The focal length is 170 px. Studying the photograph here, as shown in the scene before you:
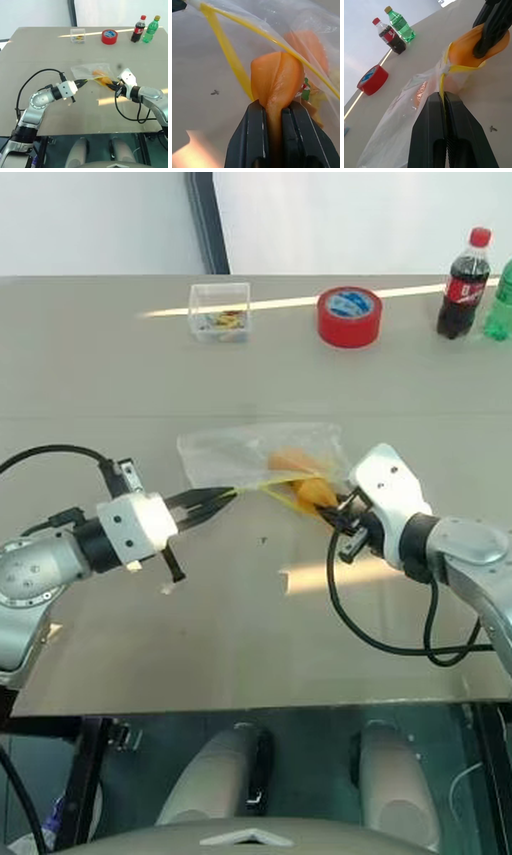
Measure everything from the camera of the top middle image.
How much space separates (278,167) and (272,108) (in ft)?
0.08

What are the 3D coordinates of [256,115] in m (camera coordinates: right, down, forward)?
(0.000, 0.013, 0.070)

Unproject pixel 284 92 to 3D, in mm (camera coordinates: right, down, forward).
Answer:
(13, 4, 77)

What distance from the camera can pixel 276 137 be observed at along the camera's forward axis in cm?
6.7

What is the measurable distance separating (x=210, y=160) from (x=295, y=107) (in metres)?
0.10

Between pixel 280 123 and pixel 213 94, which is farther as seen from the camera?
pixel 213 94

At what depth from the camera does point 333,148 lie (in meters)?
0.06

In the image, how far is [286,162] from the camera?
6.1 centimetres

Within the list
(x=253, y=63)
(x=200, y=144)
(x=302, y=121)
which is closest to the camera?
(x=302, y=121)

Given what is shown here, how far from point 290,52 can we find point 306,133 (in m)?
0.05

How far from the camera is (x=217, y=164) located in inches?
5.55

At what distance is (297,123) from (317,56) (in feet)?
0.34

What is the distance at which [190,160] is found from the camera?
0.470 ft

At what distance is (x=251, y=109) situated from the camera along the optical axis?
0.248 feet

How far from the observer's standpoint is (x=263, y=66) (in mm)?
86

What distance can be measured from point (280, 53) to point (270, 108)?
3.2 cm

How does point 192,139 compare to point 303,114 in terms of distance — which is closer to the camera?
point 303,114

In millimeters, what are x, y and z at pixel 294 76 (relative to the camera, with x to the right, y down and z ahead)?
(19, -4, 82)

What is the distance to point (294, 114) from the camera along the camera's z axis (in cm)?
7.1

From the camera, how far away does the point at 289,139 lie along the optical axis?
61mm

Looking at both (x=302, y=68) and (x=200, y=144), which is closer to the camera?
(x=302, y=68)

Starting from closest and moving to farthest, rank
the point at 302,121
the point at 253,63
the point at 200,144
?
the point at 302,121, the point at 253,63, the point at 200,144
